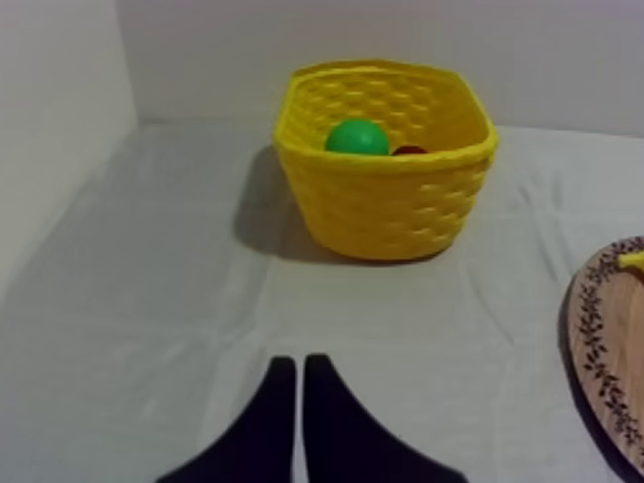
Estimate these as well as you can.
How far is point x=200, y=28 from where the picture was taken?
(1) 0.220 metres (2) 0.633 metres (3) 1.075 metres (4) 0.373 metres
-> 2
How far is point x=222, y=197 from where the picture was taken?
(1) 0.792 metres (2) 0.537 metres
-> 2
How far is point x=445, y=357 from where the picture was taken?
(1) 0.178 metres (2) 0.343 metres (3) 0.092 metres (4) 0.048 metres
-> 2
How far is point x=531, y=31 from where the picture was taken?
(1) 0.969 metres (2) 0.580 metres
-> 2
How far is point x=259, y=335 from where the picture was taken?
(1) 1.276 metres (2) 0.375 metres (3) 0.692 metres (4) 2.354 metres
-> 2
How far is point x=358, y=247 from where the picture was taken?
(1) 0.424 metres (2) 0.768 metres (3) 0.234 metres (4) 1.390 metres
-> 1
